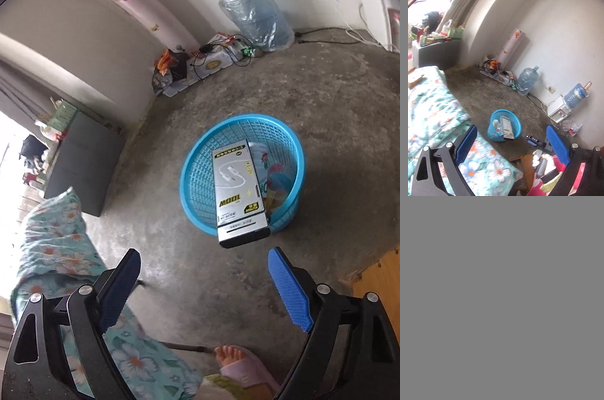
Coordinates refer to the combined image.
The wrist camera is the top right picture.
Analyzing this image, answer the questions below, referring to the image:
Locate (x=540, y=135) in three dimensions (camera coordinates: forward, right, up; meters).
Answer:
(1.053, 0.427, -0.471)

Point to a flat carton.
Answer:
(413, 78)

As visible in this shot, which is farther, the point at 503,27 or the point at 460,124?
the point at 503,27

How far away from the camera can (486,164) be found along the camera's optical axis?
8.42 inches

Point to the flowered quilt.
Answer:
(427, 105)

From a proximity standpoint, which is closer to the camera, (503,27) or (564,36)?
(564,36)

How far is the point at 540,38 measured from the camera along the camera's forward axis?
1125 mm

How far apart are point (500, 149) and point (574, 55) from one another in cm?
157.2

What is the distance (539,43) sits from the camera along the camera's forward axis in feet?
3.874

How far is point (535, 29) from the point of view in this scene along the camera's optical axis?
108.4 cm

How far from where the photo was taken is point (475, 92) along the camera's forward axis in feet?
3.338

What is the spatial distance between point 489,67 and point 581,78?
1431 millimetres

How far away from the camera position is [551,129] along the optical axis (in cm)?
9.7

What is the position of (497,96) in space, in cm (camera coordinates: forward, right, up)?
(114.5, -10.7, 1.8)

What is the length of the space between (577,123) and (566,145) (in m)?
1.968

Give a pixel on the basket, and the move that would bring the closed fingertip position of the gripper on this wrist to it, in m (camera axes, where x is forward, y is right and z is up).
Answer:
(503, 125), offset (0.502, -0.022, -0.151)

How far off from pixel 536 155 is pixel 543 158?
3.1 cm

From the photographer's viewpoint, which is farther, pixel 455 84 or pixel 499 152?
pixel 455 84

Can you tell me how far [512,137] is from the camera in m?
0.589

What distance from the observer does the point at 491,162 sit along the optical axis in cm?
22.5
